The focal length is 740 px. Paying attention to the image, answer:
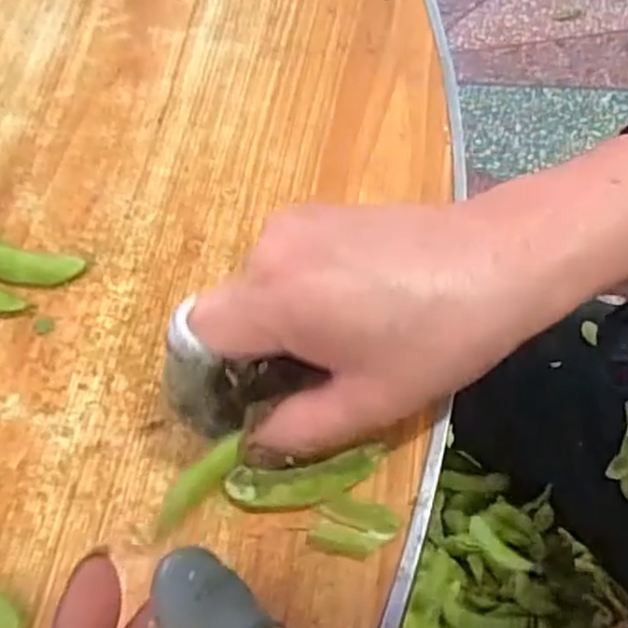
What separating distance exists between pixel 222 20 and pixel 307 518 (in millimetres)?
256

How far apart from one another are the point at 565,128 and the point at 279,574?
1096 mm

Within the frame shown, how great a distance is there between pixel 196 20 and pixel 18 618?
283 millimetres

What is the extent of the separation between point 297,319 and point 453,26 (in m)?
1.246

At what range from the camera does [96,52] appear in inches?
15.09

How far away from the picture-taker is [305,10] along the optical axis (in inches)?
14.96

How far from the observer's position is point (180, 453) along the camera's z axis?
285 millimetres

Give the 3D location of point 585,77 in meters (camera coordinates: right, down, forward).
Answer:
(0.474, -0.411, 1.230)

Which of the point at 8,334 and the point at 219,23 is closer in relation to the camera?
the point at 8,334

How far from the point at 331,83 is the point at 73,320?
0.524 feet

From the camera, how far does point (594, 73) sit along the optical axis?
1.231 metres

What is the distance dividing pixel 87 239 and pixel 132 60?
10.5 cm

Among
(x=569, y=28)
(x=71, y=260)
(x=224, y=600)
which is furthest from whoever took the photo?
(x=569, y=28)

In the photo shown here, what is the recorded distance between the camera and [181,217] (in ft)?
1.091

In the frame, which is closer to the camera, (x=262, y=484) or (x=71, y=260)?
(x=262, y=484)

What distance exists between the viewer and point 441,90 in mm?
351

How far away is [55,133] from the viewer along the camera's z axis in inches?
14.26

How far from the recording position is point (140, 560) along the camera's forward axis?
0.885 feet

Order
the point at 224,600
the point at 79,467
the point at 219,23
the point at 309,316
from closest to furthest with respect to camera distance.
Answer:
the point at 224,600, the point at 309,316, the point at 79,467, the point at 219,23

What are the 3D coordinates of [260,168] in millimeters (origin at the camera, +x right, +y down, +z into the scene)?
(-23, -67, 341)

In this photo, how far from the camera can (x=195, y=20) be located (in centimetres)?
38.6

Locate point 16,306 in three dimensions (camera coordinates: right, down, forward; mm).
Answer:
(-118, -4, 317)

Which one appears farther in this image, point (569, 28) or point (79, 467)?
point (569, 28)
